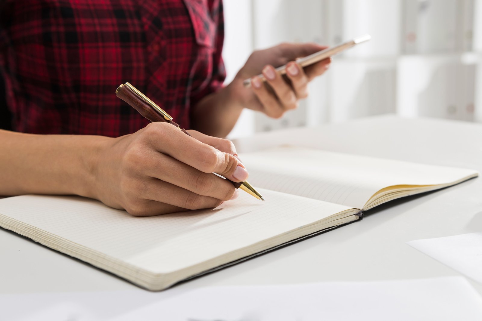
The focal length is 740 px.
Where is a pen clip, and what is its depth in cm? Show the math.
Position in the image: (147, 100)
Opposite edges: (124, 84), (171, 119)
Apparent size = sqrt((171 - 124)^2 + (119 - 84)^2) = 59 px
Physical size: about 4.0 cm
Distance = focal length * physical size / apparent size = 740 * 4.0 / 59 = 50.2 cm
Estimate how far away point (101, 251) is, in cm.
42.0
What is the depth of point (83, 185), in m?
0.518
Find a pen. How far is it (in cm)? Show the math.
Position in the image: (165, 117)
Opposite edges: (120, 85), (263, 199)
Apparent size = sqrt((263 - 120)^2 + (199 - 85)^2) = 183 px
Physical size: about 12.3 cm
Distance = focal length * physical size / apparent size = 740 * 12.3 / 183 = 49.7 cm
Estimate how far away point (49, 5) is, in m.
0.718
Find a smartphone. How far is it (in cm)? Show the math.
Position in the image: (317, 57)
Opposite edges: (243, 84), (371, 36)
Apparent size = sqrt((371 - 243)^2 + (84 - 36)^2) = 137 px
Physical size: about 12.8 cm
Distance = focal length * physical size / apparent size = 740 * 12.8 / 137 = 69.1 cm
